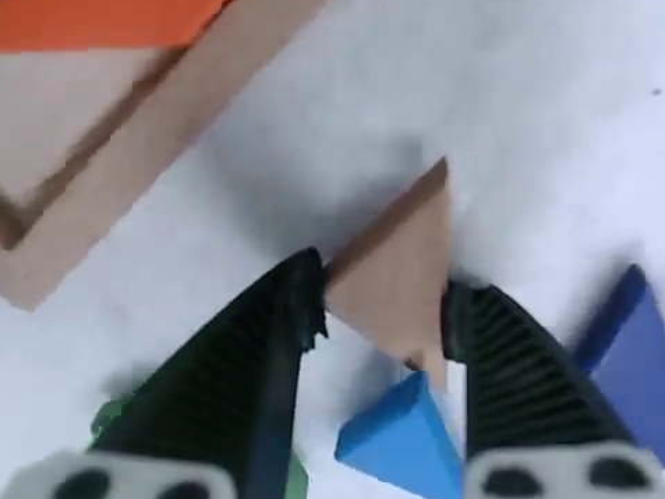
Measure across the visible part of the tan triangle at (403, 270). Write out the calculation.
Actual size ≈ 2.2 cm
Endpoints: (328, 266), (447, 273)
Size in the image = √((447 − 328)² + (273 − 266)²) = 119 px
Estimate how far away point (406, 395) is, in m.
0.12
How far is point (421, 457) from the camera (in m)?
0.13
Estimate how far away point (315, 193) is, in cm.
11.2
